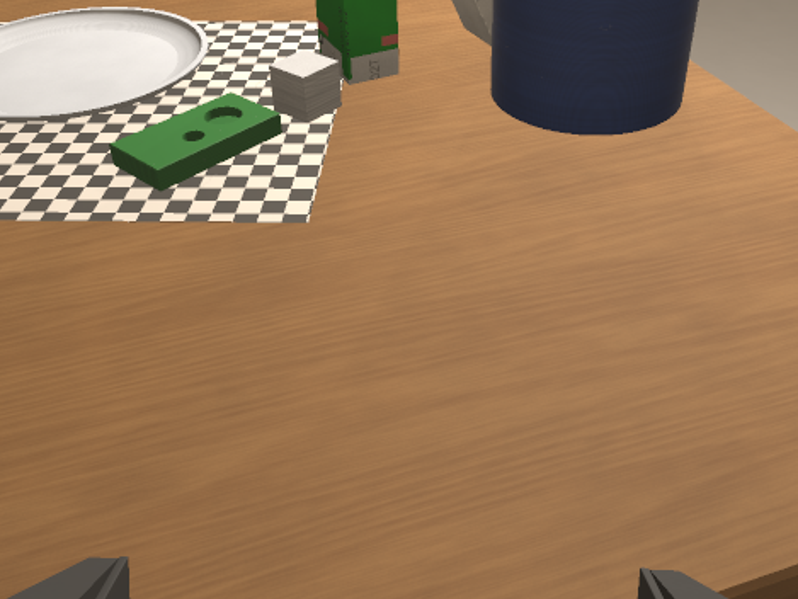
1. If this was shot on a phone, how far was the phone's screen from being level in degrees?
52 deg
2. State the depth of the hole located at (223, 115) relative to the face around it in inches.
0.2 in
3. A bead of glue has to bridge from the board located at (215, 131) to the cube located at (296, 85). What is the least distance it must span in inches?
0.6 in
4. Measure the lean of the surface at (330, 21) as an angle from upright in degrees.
0 deg
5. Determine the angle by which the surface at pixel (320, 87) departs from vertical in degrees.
0 deg
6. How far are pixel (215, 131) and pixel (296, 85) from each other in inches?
2.1 in
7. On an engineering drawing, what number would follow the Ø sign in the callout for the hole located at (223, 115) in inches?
0.8 in
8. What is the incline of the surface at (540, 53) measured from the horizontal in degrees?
90 deg
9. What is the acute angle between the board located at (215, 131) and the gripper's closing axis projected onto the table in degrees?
48 deg
